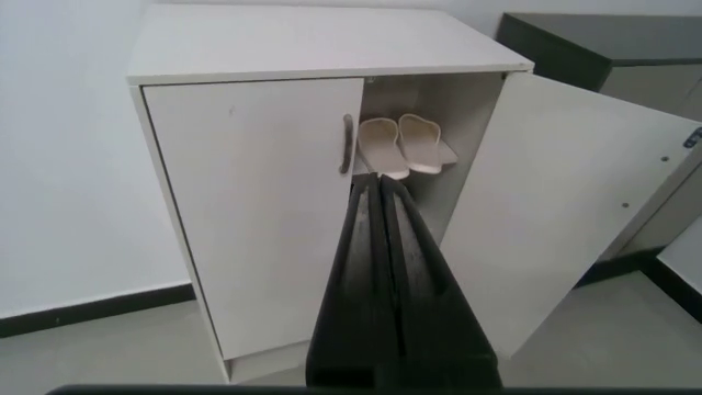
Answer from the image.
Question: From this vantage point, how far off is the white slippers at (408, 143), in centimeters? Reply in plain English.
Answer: The white slippers at (408, 143) has a depth from the camera of 67.5 cm.

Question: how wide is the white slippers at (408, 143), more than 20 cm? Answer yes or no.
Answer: no

